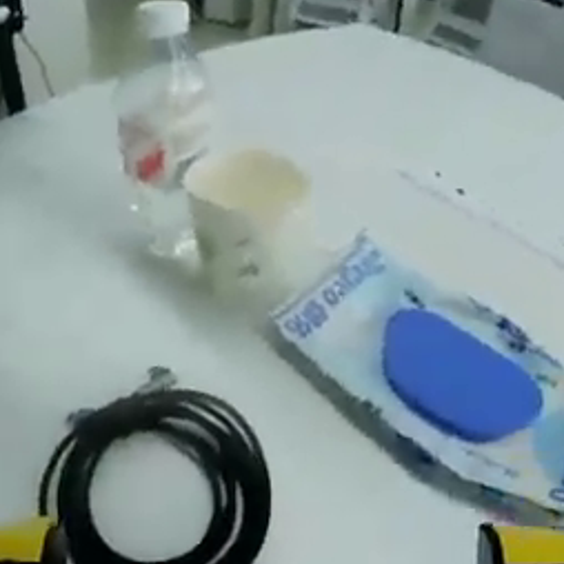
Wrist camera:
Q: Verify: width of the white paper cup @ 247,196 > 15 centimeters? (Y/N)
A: N
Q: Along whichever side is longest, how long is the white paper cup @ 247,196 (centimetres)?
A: 9.6 centimeters
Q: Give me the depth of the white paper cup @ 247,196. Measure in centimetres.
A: 26.9 centimeters
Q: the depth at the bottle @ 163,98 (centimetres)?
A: 24.7 centimeters
